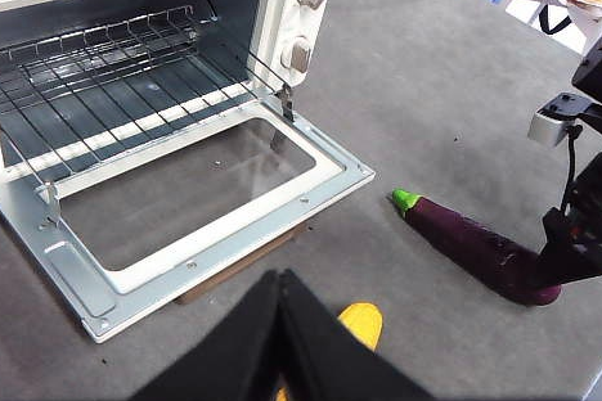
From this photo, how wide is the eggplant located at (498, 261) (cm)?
4.3 centimeters.
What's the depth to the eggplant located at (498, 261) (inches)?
20.4 inches.
